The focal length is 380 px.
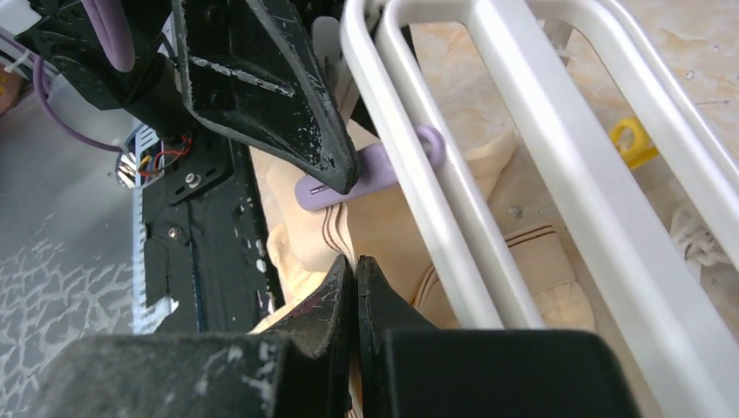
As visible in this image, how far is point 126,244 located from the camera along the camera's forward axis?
348 millimetres

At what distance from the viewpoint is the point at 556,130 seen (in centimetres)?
11.6

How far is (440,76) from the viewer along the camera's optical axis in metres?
0.29

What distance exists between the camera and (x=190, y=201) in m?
0.34

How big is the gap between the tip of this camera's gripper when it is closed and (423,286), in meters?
0.08

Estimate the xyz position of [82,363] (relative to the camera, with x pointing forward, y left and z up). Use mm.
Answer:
(32, 25, -13)

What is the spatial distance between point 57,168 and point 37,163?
0.06 meters

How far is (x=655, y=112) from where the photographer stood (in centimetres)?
12.1

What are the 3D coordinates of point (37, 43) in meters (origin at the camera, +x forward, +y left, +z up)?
(0.268, 0.239, 0.121)

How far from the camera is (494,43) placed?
0.13 meters

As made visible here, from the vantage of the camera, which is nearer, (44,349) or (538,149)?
(538,149)

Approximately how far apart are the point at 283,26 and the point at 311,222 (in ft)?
0.24

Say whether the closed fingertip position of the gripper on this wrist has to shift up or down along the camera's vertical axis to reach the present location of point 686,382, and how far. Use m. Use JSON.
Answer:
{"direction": "down", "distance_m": 0.023}

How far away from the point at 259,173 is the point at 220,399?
31.3 cm

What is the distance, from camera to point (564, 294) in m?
0.20

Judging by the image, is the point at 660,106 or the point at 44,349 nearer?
the point at 660,106

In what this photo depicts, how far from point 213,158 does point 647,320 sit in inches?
13.33

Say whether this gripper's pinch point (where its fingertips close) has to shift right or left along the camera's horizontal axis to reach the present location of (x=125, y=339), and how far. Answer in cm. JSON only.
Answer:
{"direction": "left", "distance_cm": 1.8}

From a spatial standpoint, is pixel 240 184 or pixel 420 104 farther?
pixel 240 184

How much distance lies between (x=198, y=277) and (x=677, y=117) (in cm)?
30.7

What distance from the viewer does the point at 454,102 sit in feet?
0.92

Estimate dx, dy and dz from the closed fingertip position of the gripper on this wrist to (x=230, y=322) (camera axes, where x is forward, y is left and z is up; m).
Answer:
(0.123, 0.097, -0.060)

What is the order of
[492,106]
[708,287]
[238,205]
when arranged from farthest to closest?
[238,205] > [492,106] > [708,287]

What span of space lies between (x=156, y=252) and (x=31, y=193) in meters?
0.27

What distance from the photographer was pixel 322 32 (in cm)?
15.6

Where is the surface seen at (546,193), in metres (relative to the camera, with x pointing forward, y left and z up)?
(0.225, -0.106, 0.011)

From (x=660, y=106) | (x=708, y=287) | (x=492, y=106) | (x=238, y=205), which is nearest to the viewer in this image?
(x=660, y=106)
